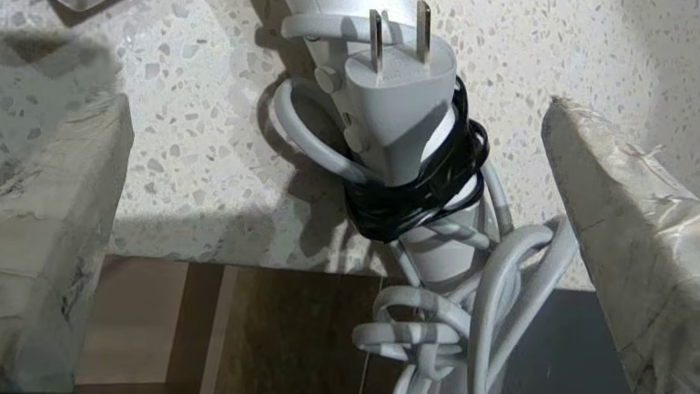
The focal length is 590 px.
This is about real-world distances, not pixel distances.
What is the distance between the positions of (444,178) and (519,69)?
0.105 meters

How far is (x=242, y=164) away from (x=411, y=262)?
0.065 meters

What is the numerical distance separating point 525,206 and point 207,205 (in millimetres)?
149

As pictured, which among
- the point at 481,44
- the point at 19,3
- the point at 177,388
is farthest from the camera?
the point at 177,388

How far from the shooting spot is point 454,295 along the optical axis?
0.657 ft

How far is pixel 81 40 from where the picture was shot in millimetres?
157

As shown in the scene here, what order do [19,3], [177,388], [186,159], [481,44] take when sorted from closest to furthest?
[19,3], [186,159], [481,44], [177,388]

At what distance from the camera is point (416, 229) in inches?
7.52

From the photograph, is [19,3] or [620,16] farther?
[620,16]

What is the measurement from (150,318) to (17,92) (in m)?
0.664

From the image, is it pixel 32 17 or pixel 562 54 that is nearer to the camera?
pixel 32 17

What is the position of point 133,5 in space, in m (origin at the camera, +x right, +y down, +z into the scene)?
(-0.064, -0.056, 0.165)

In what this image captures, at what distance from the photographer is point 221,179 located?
0.192 m

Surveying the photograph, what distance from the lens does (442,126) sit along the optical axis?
0.167 metres

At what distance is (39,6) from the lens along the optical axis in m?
0.148

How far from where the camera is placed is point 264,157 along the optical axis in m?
0.200

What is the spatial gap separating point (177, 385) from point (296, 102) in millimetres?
665

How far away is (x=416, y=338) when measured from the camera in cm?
19.5

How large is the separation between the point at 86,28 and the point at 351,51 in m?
0.075

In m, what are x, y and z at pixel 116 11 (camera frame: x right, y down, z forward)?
(-0.068, -0.054, 0.162)

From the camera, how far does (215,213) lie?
19.3cm

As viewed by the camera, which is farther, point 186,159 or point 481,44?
point 481,44

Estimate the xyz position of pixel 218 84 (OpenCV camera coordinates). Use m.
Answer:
(-0.043, -0.036, 0.185)
